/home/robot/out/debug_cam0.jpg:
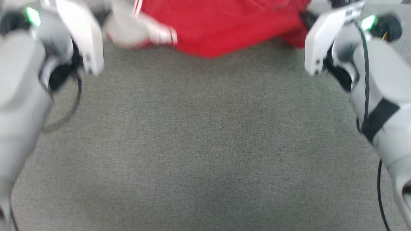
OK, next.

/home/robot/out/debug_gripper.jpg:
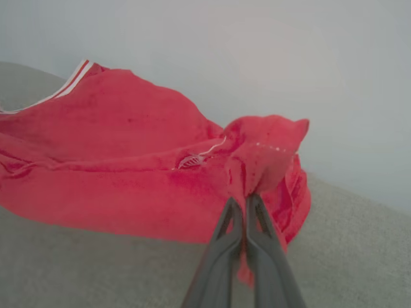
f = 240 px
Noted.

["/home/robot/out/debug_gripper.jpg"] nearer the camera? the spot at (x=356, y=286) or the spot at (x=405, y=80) The spot at (x=356, y=286), by the look of it.
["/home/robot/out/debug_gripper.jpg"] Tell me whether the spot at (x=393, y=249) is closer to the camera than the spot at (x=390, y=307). no
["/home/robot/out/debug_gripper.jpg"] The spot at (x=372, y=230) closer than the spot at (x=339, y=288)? no
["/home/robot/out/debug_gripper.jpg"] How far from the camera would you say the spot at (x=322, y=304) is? Estimated at 19.2 cm.
